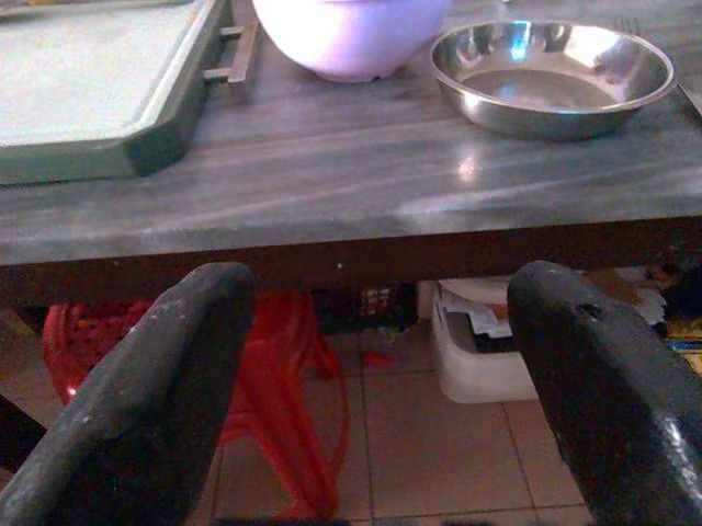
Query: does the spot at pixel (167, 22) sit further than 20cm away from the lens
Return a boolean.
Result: True
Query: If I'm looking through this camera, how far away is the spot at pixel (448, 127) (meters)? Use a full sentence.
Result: Seen from the camera, the spot at pixel (448, 127) lies at a depth of 0.264m.
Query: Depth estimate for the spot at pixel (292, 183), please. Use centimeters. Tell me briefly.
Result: The spot at pixel (292, 183) sits 23.2cm from the camera.
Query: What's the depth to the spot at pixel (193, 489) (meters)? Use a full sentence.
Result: In this image, the depth of the spot at pixel (193, 489) is roughly 0.070m.
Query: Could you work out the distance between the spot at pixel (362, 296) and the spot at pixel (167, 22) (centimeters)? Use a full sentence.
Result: The distance from the spot at pixel (362, 296) to the spot at pixel (167, 22) is 66.0cm.
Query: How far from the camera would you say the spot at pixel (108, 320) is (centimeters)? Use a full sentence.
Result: Along the camera's viewing axis, the spot at pixel (108, 320) is 48.0cm out.
